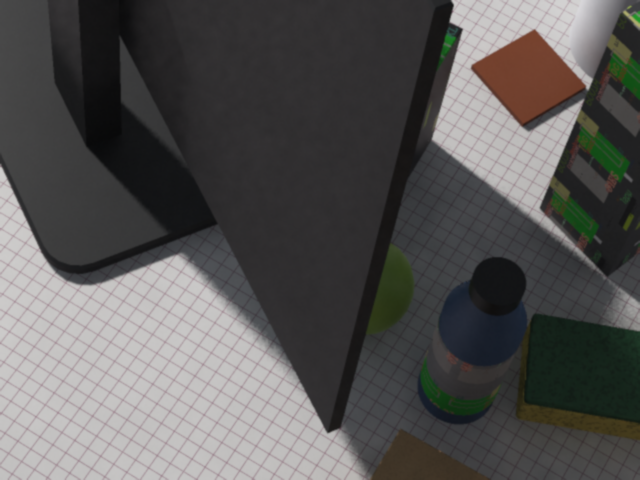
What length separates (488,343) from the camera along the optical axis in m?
0.94

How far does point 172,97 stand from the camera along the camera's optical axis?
0.94 m

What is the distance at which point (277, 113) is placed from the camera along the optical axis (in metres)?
0.77

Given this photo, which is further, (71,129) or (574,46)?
(574,46)

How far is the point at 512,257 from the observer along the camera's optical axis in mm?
1091

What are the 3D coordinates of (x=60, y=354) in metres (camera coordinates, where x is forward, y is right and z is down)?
(1.028, -0.160, 0.071)

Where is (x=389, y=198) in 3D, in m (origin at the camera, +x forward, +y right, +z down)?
(0.676, 0.028, -0.017)

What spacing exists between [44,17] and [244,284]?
0.24 metres

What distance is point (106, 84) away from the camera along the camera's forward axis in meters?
1.04

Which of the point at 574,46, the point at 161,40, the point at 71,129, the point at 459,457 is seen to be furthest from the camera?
the point at 574,46

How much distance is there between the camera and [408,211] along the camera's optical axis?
110.0cm

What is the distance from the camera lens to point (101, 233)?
106.0 centimetres

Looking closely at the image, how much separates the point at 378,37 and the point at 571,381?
1.470 ft

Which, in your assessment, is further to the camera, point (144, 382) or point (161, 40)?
point (144, 382)

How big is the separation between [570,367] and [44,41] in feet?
1.36

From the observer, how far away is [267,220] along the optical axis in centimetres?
85.2

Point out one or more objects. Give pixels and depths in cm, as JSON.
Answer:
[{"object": "tile", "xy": [528, 77], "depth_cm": 115.6}]

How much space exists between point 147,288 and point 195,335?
4.5 cm
